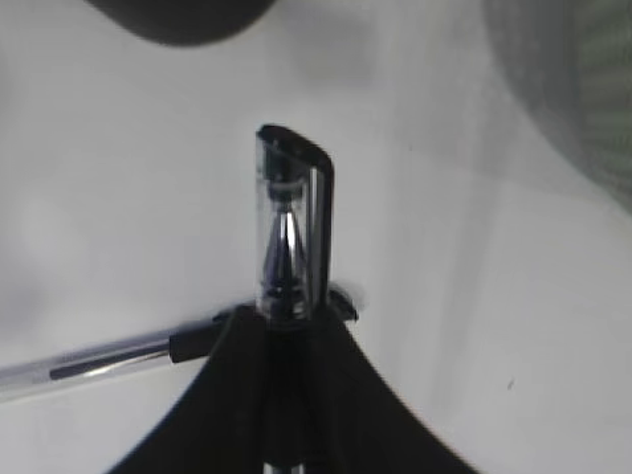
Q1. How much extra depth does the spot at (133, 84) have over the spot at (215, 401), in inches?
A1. about 6 inches

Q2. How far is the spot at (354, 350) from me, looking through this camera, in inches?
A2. about 4 inches

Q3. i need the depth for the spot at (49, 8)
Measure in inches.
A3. about 9 inches

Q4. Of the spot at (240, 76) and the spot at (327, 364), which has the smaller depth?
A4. the spot at (327, 364)

